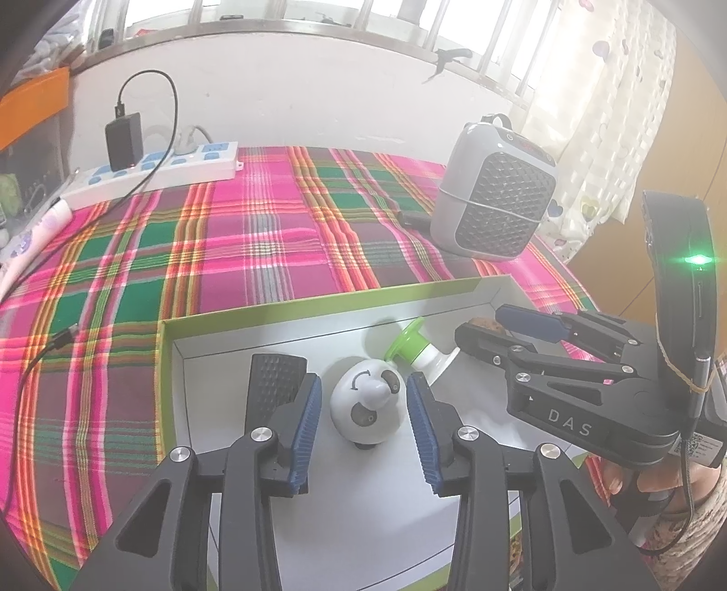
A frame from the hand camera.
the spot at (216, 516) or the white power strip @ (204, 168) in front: spot at (216, 516)
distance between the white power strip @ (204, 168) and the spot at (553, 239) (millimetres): 818
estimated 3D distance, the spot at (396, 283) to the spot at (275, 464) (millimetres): 169
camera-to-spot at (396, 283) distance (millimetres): 217
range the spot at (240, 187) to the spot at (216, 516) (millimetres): 295
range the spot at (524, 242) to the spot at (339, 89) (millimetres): 390
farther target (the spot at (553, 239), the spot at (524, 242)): spot at (553, 239)
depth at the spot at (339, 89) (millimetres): 370
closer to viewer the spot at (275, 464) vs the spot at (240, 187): spot at (275, 464)
